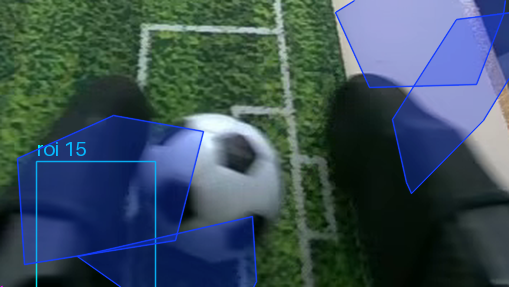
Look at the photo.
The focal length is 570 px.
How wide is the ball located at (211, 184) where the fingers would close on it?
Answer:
2.4 cm.
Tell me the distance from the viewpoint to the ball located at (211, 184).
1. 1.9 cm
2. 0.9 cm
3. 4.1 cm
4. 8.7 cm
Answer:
4. 8.7 cm
